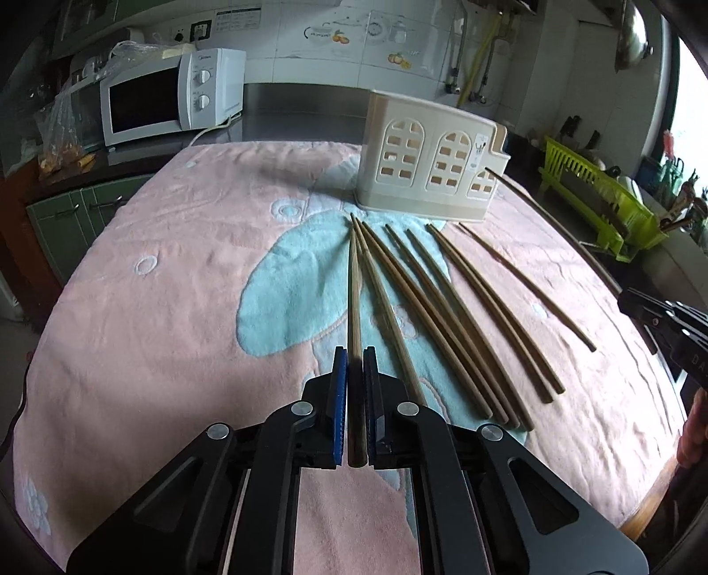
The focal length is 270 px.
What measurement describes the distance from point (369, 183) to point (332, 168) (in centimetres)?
13.6

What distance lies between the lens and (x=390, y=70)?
0.81 meters

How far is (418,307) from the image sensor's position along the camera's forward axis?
21.5 centimetres

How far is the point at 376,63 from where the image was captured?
0.79 metres

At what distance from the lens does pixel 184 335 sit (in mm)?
164

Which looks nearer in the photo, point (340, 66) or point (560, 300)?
point (560, 300)

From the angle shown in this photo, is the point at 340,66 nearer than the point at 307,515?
No

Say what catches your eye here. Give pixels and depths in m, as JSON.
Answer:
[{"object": "cream utensil holder", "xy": [425, 168], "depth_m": 0.282}, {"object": "white microwave", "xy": [173, 95], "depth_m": 0.472}]

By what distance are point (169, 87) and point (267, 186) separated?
0.57 meters

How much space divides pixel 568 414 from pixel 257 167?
497mm

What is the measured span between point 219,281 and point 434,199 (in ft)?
0.84

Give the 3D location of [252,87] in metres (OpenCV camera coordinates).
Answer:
(-0.391, -0.744, 0.769)

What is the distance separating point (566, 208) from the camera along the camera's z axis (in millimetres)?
628

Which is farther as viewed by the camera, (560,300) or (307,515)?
(560,300)

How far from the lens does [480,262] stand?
28.7 cm

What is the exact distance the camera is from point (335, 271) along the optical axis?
0.777 feet

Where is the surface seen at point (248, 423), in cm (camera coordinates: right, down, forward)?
(-6.2, 7.9, 13.4)

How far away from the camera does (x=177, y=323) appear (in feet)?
0.55
